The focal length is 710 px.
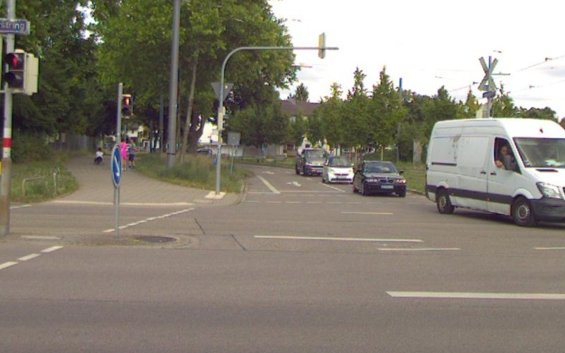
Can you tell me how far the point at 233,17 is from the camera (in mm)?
35422

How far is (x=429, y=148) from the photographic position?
20757 millimetres

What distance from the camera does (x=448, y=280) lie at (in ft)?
27.4

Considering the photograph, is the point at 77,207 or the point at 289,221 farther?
the point at 77,207

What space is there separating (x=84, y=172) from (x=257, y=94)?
41.7 metres

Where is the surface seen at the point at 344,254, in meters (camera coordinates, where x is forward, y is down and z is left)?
(9.88, 1.03, -0.85)

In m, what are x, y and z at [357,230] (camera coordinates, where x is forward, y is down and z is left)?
(13.01, 0.94, -1.34)

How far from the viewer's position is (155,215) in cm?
1442

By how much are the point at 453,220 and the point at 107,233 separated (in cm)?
826

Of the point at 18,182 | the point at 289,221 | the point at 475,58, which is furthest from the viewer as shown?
the point at 475,58

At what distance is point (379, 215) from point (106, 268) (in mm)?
9966

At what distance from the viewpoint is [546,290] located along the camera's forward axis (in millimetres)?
7867

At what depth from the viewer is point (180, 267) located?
8.37 metres

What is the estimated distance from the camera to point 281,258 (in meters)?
9.24

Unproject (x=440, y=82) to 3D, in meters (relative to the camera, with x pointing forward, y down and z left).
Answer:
(60.94, -7.72, -13.32)

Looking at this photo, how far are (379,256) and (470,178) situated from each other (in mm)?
9256

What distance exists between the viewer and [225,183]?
28003 millimetres

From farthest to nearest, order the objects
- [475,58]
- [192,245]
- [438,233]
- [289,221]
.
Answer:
[475,58]
[289,221]
[438,233]
[192,245]

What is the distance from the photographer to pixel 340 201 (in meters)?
21.5

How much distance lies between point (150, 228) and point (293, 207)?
7407mm

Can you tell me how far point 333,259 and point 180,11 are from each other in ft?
90.9

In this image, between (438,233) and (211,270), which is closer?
(211,270)
